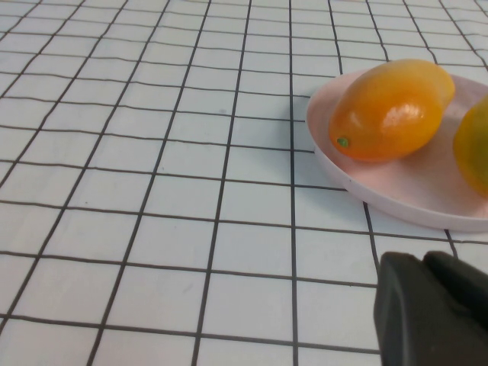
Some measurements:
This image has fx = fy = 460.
> Where in the image can you see an orange mango?
(393, 111)
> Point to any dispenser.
not in view
